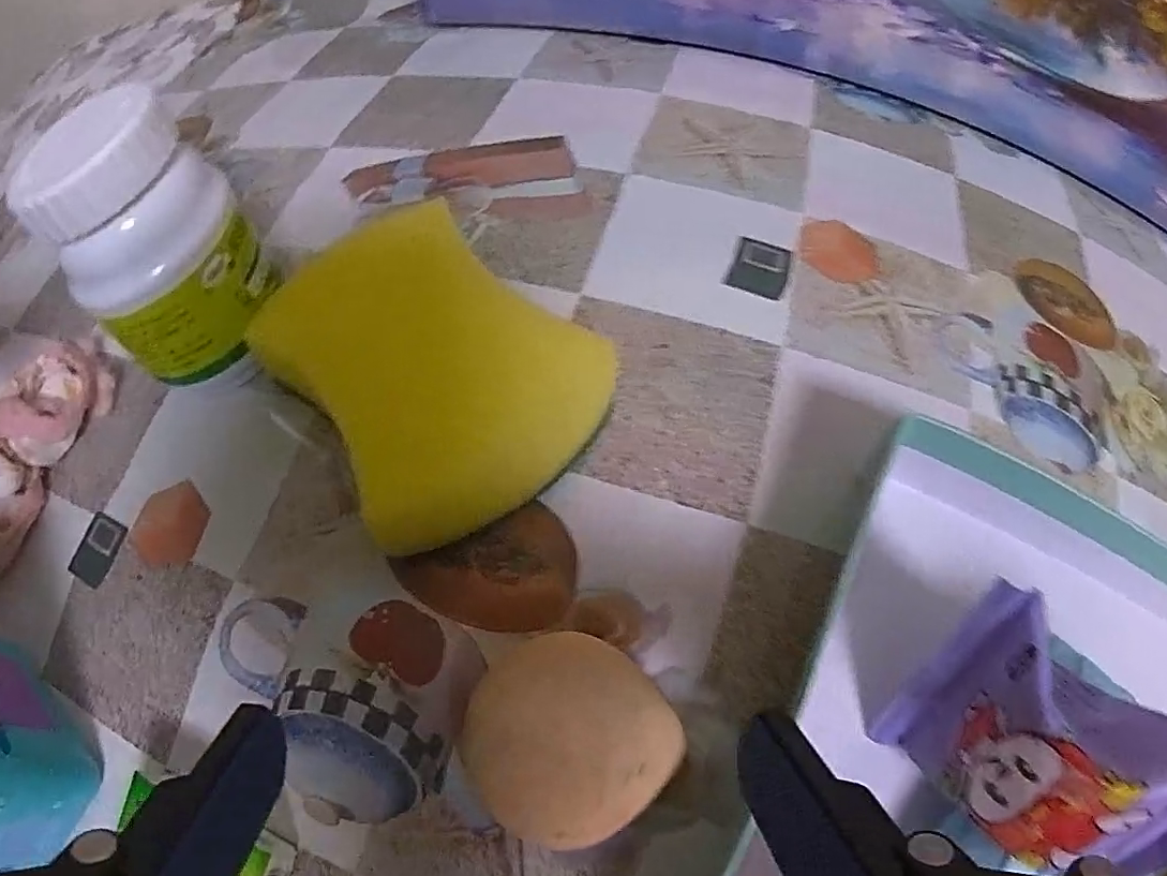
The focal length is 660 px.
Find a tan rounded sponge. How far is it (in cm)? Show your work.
Position in the image: (568, 744)
Edges: (491, 814), (638, 667)
Size in the image = √((638 - 491)² + (814 - 667)²) = 208 px
Physical size ≈ 4.8 cm
Distance from the camera = focal length × physical size / size in the image = 660 × 4.8 / 208 = 15.2 cm
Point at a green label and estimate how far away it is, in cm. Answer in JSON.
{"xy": [186, 332], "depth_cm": 17.3}
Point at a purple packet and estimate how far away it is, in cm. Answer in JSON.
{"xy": [1050, 744], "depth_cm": 8.5}
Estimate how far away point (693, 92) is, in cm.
23.2
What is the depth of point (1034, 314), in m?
0.17
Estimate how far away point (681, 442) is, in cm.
17.9
